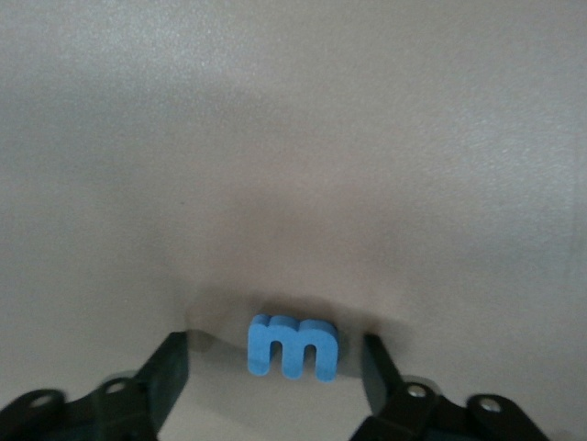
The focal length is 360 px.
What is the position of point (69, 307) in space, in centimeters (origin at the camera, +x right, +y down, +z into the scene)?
(-9.8, 3.6, 15.3)

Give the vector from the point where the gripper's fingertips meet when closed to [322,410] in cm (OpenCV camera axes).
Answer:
(2.2, 1.8, -1.1)

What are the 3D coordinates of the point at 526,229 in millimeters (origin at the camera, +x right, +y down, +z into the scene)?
(84, 2, 129)

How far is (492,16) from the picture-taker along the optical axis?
4.50 inches

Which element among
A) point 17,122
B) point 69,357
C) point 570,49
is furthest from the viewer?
point 69,357

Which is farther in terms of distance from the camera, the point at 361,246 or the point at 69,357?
the point at 69,357

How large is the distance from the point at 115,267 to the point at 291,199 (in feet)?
0.26

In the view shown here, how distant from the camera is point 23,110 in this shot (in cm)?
13.5

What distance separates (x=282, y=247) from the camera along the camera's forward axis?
13.8cm

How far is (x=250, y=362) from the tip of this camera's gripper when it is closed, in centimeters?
2.6

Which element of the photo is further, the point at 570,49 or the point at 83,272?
the point at 83,272

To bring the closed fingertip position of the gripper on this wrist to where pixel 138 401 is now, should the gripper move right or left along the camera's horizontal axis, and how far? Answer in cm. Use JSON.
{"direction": "left", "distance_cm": 3.5}

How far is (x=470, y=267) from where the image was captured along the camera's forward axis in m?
0.13

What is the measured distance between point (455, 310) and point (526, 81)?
85 millimetres

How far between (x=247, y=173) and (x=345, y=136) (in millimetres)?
38

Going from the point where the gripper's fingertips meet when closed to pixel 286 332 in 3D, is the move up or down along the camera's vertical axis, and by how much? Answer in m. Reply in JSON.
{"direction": "up", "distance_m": 0.021}

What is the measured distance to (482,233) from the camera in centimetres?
13.0

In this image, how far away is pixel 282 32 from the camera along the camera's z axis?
121 millimetres

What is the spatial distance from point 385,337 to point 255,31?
0.12 m

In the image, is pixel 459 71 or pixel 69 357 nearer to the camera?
pixel 459 71

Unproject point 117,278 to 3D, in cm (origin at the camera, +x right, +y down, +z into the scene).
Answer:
(-7.5, 2.3, 14.8)

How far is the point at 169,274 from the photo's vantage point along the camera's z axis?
14.5 cm

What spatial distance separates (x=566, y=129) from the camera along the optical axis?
12.0 cm

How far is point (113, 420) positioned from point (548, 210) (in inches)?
5.96

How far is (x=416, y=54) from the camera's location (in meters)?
0.12

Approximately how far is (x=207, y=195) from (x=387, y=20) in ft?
0.29

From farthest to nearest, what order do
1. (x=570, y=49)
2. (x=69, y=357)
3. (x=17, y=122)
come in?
(x=69, y=357) > (x=17, y=122) > (x=570, y=49)
